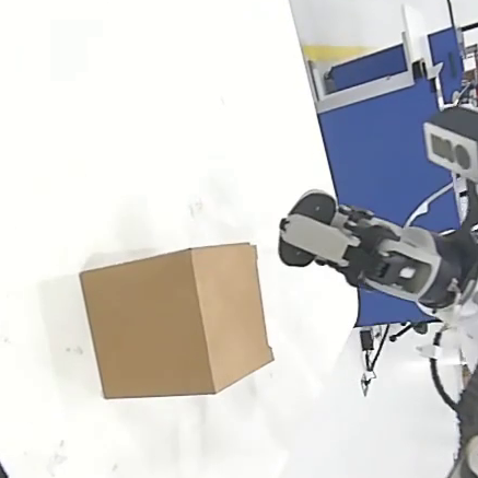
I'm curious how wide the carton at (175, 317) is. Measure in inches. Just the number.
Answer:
4.3
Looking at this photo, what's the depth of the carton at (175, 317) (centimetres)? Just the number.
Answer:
29.5
